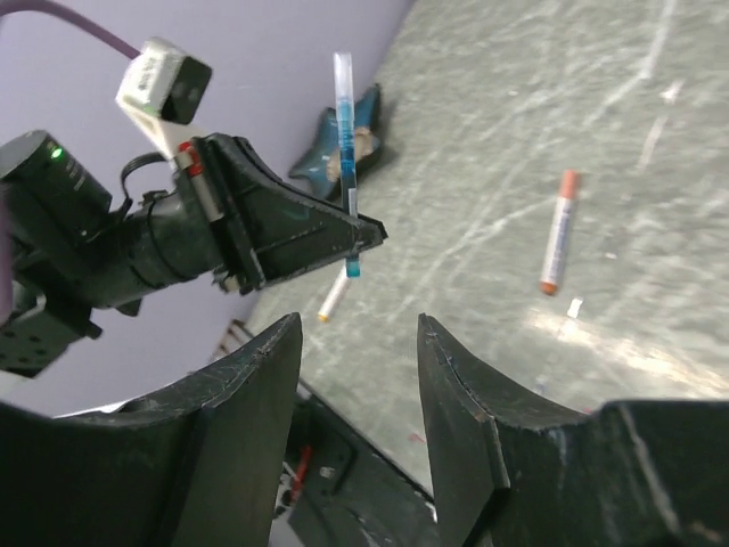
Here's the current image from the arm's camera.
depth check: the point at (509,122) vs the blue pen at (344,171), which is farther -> the point at (509,122)
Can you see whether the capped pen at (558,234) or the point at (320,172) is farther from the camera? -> the point at (320,172)
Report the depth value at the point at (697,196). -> 346 mm
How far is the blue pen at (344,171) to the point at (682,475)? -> 264 mm
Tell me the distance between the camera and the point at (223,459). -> 75 mm
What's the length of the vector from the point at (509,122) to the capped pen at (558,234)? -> 178 mm
